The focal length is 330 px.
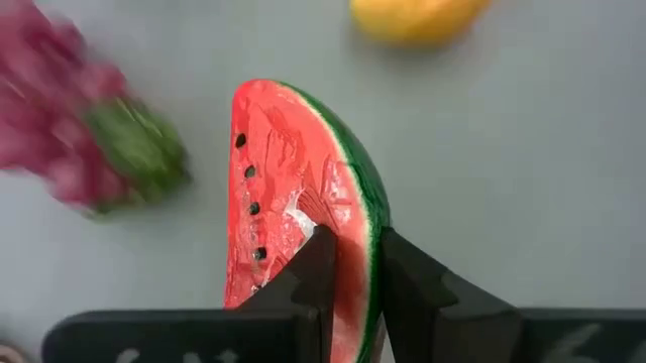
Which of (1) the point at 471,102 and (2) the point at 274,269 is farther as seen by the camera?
(1) the point at 471,102

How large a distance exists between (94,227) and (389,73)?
195mm

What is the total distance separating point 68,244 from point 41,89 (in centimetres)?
8.5

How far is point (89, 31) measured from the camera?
0.208 m

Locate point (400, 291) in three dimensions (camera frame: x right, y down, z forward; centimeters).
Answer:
(1.7, 2.5, 7.6)

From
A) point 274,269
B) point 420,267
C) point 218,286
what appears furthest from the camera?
point 218,286

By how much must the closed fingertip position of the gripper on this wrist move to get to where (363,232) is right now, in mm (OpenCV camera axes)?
(1, -6, -18)

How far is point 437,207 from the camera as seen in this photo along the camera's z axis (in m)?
0.184

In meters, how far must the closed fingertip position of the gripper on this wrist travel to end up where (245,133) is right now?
0.059

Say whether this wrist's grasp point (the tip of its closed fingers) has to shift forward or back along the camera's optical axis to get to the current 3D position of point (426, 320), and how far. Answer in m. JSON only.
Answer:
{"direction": "back", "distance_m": 0.047}

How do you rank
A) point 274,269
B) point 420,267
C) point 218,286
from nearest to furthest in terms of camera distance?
point 420,267
point 274,269
point 218,286

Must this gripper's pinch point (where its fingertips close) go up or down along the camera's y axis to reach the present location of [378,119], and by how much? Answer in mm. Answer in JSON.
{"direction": "up", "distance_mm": 58}

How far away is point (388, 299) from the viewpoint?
0.085 m

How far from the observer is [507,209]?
183 mm

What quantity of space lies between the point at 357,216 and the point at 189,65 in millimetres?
167

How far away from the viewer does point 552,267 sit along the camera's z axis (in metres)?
0.177

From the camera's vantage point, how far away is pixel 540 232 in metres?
0.180

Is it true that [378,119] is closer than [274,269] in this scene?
No

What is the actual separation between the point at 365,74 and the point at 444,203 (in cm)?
9.0

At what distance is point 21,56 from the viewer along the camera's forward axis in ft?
0.537

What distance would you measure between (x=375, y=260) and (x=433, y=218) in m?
0.103

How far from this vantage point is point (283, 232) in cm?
11.0

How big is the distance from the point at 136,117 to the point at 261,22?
9.7 centimetres

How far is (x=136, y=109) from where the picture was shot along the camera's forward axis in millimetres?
175

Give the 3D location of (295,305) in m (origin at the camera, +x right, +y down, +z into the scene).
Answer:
(-0.006, 0.022, 0.059)

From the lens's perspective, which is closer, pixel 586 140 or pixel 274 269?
pixel 274 269

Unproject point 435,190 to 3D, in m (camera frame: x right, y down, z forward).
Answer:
(0.062, 0.003, 0.186)
